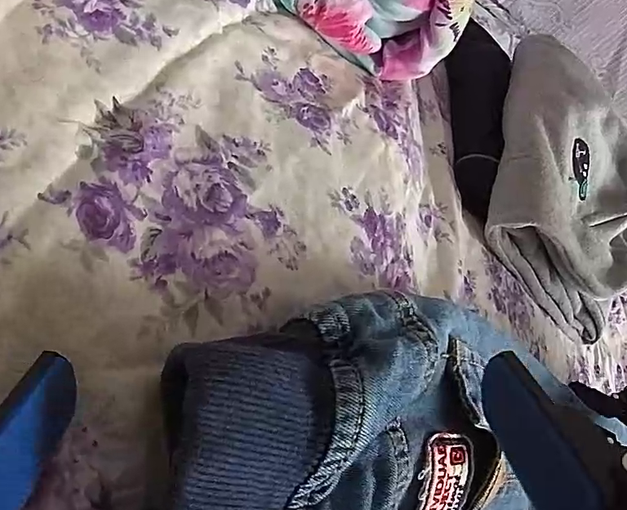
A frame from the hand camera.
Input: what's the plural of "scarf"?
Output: Scarves (or scarfs)
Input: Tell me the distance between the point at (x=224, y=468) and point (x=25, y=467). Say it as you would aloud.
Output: four centimetres
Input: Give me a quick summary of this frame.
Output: A wrist or gripper camera looks down at clothes on a floral-print sheet, including a denim item with ribbed trim, a folded grey garment and a bright multicoloured fabric, with two dark blue gripper fingers at the edges.
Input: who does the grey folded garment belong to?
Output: Can't tell who owns it from a photo.
